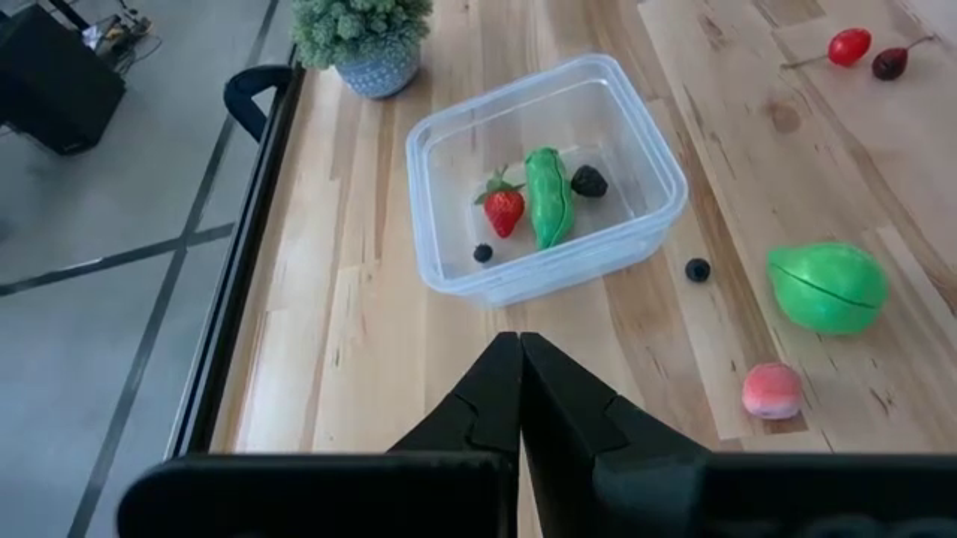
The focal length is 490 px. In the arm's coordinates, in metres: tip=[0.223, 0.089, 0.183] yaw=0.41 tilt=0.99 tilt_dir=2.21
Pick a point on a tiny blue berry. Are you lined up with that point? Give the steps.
Tiny blue berry: at (485, 253)
Spot straight below the gripper: (624, 499)
Offset right in the image ≈ -0.073 m
Offset up in the image ≈ 0.175 m
Image right, in the arm's axes = (cos(yaw), sin(yaw)) = (cos(0.41), sin(0.41)) = (0.917, 0.399)
Image up, in the arm's axes = (-sin(yaw), cos(yaw)) = (-0.399, 0.917)
Move = offset right × image right + offset up × image up = -0.073 × (0.917, 0.399) + 0.175 × (-0.399, 0.917) = (-0.137, 0.131) m
Target = tip + move = (0.223, 0.089) + (-0.137, 0.131) = (0.086, 0.220) m
Length of the move = √((-0.137)² + 0.131²) = 0.190 m
Lined up (within 0.02 m)? 0.190 ≥ 0.02, so no
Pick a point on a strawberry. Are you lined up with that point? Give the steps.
Strawberry: at (503, 209)
Spot straight below the gripper: (624, 499)
Offset right in the image ≈ -0.053 m
Offset up in the image ≈ 0.200 m
Image right, in the arm's axes = (cos(yaw), sin(yaw)) = (cos(0.41), sin(0.41)) = (0.917, 0.399)
Image up, in the arm's axes = (-sin(yaw), cos(yaw)) = (-0.399, 0.917)
Move = offset right × image right + offset up × image up = -0.053 × (0.917, 0.399) + 0.200 × (-0.399, 0.917) = (-0.128, 0.162) m
Target = tip + move = (0.223, 0.089) + (-0.128, 0.162) = (0.095, 0.251) m
Length of the move = √((-0.128)² + 0.162²) = 0.206 m
Lined up (within 0.02 m)? 0.206 ≥ 0.02, so no
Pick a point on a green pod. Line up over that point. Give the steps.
Green pod: at (546, 195)
Spot straight below the gripper: (624, 499)
Offset right in the image ≈ -0.019 m
Offset up in the image ≈ 0.199 m
Image right, in the arm's axes = (cos(yaw), sin(yaw)) = (cos(0.41), sin(0.41)) = (0.917, 0.399)
Image up, in the arm's axes = (-sin(yaw), cos(yaw)) = (-0.399, 0.917)
Move = offset right × image right + offset up × image up = -0.019 × (0.917, 0.399) + 0.199 × (-0.399, 0.917) = (-0.097, 0.175) m
Target = tip + move = (0.223, 0.089) + (-0.097, 0.175) = (0.126, 0.264) m
Length of the move = √((-0.097)² + 0.175²) = 0.200 m
Lined up before moving (within 0.02 m)? 0.200 ≥ 0.02, so no
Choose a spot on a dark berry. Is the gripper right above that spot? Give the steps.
Dark berry: at (589, 181)
Spot straight below the gripper: (624, 499)
Offset right in the image ≈ 0.012 m (as if seen from straight overhead; perspective puts the point's pixel left of the landing spot)
Offset up in the image ≈ 0.213 m
Image right, in the arm's axes = (cos(yaw), sin(yaw)) = (cos(0.41), sin(0.41)) = (0.917, 0.399)
Image up, in the arm's axes = (-sin(yaw), cos(yaw)) = (-0.399, 0.917)
Move = offset right × image right + offset up × image up = 0.012 × (0.917, 0.399) + 0.213 × (-0.399, 0.917) = (-0.074, 0.200) m
Target = tip + move = (0.223, 0.089) + (-0.074, 0.200) = (0.149, 0.289) m
Length of the move = √((-0.074)² + 0.200²) = 0.213 m
Lined up (within 0.02 m)? 0.213 ≥ 0.02, so no
